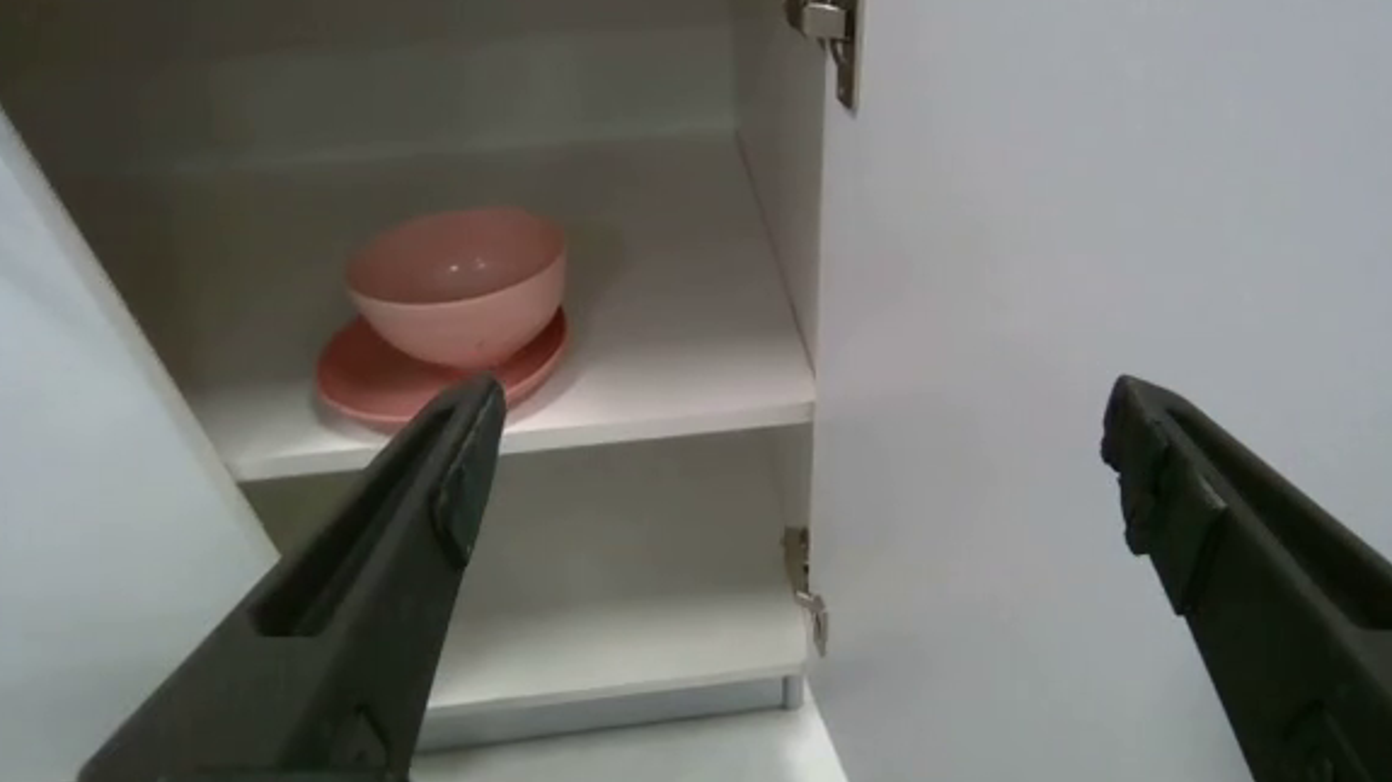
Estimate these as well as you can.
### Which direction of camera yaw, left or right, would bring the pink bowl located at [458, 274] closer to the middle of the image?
left

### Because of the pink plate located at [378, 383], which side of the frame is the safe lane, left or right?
right

